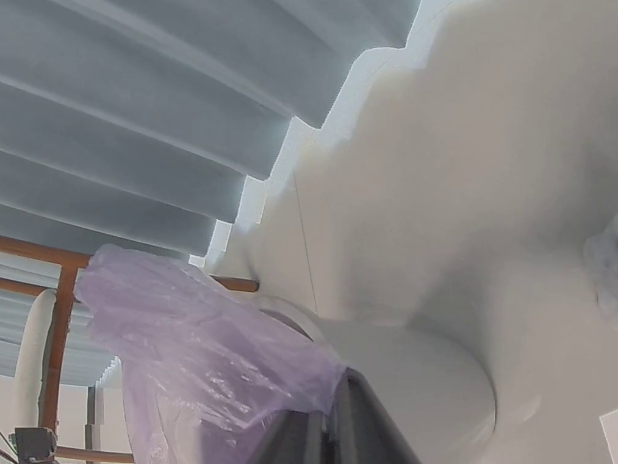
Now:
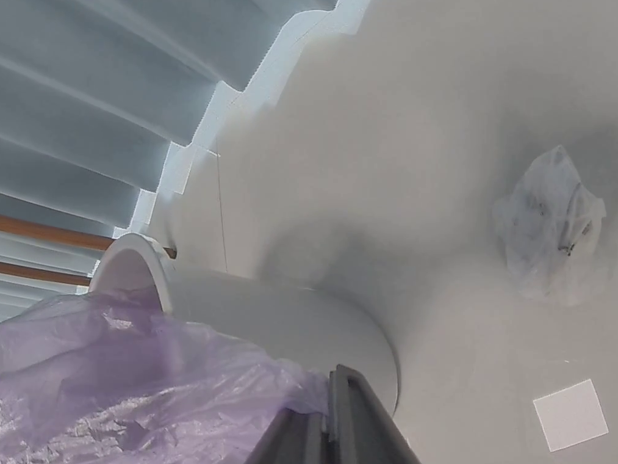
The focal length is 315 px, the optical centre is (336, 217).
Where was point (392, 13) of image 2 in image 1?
[465, 48]
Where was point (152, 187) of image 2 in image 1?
[230, 218]
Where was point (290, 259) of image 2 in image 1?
[381, 293]
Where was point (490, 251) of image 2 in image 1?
[580, 287]
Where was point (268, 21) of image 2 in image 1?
[338, 58]
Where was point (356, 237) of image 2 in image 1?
[449, 274]
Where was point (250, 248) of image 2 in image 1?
[339, 282]
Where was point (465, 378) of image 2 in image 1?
[557, 406]
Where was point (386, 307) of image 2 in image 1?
[481, 340]
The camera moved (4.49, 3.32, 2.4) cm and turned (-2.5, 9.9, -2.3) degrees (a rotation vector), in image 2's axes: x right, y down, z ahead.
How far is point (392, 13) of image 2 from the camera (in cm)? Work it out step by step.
In image 1: (465, 48)
Lens distortion: too large to triangulate
Estimated depth ≈ 40.0 cm
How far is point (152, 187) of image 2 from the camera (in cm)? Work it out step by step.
In image 1: (230, 218)
Lens distortion: too large to triangulate
Estimated depth ≈ 69.4 cm
